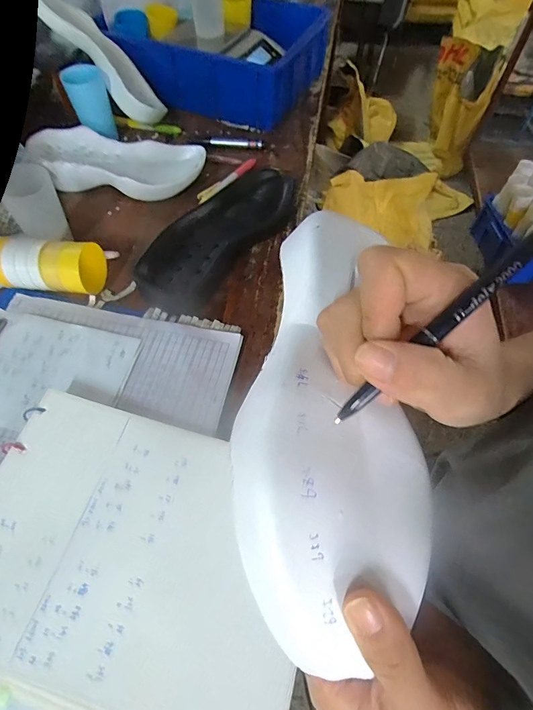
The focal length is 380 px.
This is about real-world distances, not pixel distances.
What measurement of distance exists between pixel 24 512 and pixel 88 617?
10.3 cm

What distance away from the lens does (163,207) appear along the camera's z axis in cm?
57.3

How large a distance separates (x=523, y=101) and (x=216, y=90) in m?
2.212

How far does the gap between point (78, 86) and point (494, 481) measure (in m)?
0.747

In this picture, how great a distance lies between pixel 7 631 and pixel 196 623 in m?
0.141

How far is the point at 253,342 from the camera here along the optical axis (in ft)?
1.490

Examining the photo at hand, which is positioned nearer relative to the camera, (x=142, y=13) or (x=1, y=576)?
(x=1, y=576)

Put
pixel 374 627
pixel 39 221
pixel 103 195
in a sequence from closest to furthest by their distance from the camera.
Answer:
pixel 374 627
pixel 39 221
pixel 103 195

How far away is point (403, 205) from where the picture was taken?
122.6cm

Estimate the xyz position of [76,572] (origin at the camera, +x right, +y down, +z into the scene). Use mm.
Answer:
(-156, 178, 307)

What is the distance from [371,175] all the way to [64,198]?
99.3 centimetres

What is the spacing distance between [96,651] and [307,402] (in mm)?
263

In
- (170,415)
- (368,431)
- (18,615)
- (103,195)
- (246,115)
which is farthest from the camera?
(246,115)

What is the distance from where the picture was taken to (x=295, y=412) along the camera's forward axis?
0.582ft

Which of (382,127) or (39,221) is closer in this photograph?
(39,221)

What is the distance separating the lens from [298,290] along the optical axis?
229mm

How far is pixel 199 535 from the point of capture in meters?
0.327

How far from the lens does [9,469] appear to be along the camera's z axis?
33.9 cm

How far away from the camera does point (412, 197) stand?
3.970 feet

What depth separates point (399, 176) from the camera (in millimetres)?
1232

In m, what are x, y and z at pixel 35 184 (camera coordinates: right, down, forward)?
(-0.284, -0.211, 0.463)

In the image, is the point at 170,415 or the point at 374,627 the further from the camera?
the point at 170,415

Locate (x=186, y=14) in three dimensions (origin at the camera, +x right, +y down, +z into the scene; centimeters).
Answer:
(-15.5, -66.2, 73.0)
